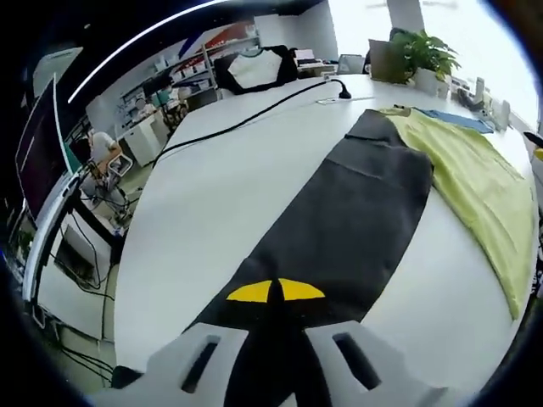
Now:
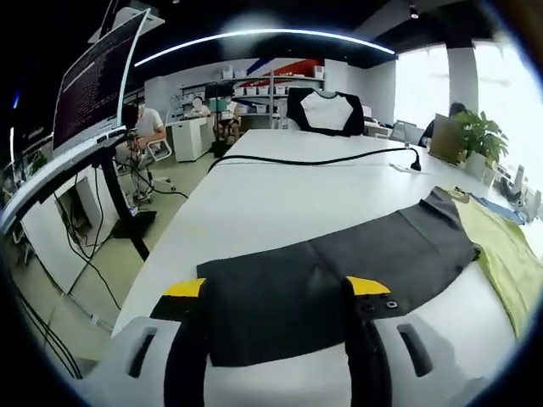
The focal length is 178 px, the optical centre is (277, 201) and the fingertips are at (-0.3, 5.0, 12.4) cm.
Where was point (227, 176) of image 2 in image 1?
[166, 169]
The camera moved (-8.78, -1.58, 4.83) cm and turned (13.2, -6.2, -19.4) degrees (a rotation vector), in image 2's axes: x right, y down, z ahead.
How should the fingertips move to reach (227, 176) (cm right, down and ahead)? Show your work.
Match in image 1: (166, 169)
Lens distortion: too large to triangulate
Depth: about 30.7 cm
Right of the camera: about -8.9 cm
Down from the camera: about -4.3 cm
Offset = (right, down, depth) - fingertips = (-8.9, -4.3, 30.7) - (-0.3, 5.0, 12.4) = (-8.6, -9.3, 18.3) cm
Would the fingertips close on that exact spot? no
